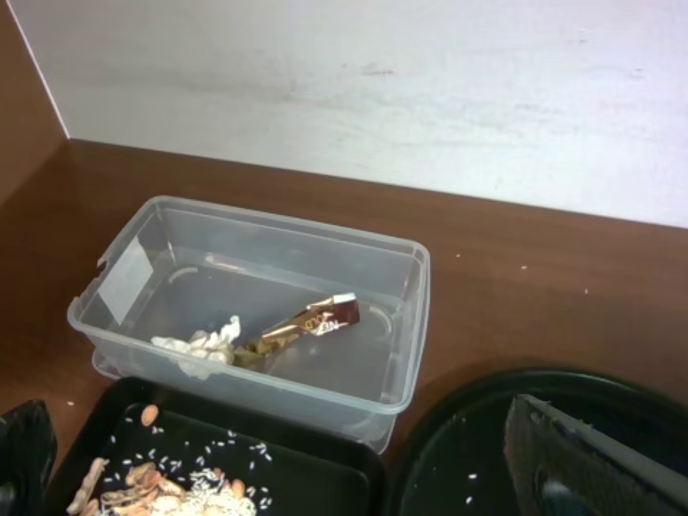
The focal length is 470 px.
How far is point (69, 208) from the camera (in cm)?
68.7
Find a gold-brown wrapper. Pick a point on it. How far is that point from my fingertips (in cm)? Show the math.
Where the fingertips would meet: at (278, 423), depth: about 9.5 cm
Gold-brown wrapper: at (331, 314), depth: about 50.0 cm
Ahead = object depth - fingertip depth = 50.0 - 9.5 = 40.5 cm
Right of the fingertips: about 5.3 cm
Down from the fingertips: about 2.6 cm
Distance = sqrt(ahead^2 + right^2 + down^2) = sqrt(40.5^2 + 5.3^2 + 2.6^2) = 40.9 cm
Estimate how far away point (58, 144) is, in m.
0.791
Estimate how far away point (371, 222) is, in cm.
63.8
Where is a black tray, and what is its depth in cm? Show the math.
Pixel: (321, 478)
Opposite edges: (73, 447), (364, 447)
Span in the image = 364 - 73 = 291 px
True span: about 26.2 cm
Distance = focal length * true span / span in the image = 470 * 26.2 / 291 = 42.3 cm
